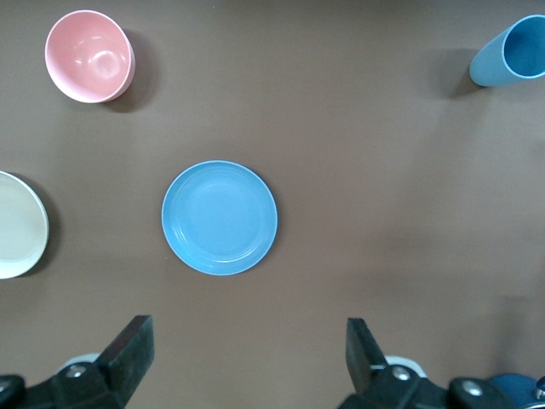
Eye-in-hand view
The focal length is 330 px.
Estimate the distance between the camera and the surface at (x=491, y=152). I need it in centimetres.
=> 54.8 cm.
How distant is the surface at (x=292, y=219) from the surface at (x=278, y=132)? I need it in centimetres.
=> 15.1 cm.
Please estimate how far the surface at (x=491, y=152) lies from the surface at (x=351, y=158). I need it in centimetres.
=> 23.5 cm.
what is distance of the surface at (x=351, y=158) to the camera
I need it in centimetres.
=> 55.9 cm.
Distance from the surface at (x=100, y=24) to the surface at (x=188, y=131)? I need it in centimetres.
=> 21.0 cm.
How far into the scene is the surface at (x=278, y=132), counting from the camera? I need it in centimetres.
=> 55.8 cm.
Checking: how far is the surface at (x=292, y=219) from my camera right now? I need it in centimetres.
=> 57.8 cm.
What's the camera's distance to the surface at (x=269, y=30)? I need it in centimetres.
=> 53.6 cm.
